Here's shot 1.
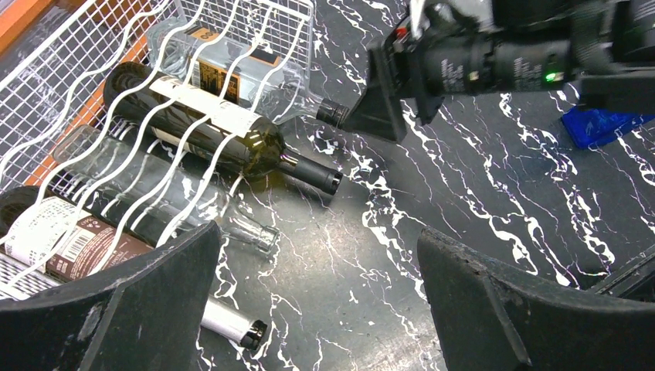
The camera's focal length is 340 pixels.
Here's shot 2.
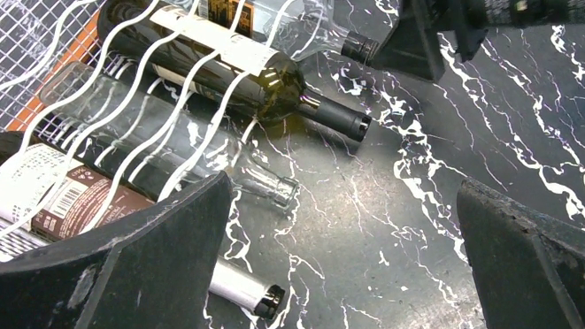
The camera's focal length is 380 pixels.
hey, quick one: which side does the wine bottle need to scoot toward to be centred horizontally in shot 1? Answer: right
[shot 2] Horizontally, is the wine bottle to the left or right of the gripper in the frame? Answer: left
